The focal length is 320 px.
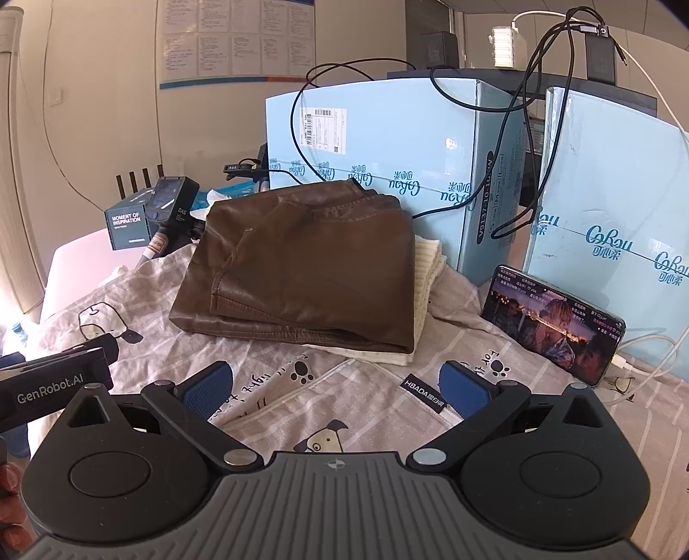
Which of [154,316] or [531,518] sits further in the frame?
[154,316]

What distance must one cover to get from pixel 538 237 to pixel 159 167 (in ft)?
5.401

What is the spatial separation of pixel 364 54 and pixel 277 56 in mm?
888

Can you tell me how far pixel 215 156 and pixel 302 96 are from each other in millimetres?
1546

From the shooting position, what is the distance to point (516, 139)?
349mm

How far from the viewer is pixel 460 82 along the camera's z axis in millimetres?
272

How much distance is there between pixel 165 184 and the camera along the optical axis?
43.3cm

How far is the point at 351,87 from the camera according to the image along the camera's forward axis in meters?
0.398

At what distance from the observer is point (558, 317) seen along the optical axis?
259mm

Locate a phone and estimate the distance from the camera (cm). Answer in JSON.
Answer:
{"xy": [555, 323], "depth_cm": 26.1}

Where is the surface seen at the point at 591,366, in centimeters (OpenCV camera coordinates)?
(24.8, 7.7, 22.9)

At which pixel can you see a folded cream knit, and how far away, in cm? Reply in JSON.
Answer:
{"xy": [426, 275], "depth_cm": 32.1}

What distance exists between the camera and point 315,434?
221mm

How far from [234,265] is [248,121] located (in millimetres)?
1927

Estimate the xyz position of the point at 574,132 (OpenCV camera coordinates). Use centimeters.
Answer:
(22.1, -14.1, 20.8)

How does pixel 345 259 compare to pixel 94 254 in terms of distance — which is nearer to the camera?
pixel 345 259

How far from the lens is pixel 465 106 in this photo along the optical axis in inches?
9.77

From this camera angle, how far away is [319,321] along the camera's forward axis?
263mm

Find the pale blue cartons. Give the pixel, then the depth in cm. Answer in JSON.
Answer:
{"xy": [387, 142], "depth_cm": 38.9}

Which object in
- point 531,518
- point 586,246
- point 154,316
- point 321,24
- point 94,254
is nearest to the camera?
point 531,518
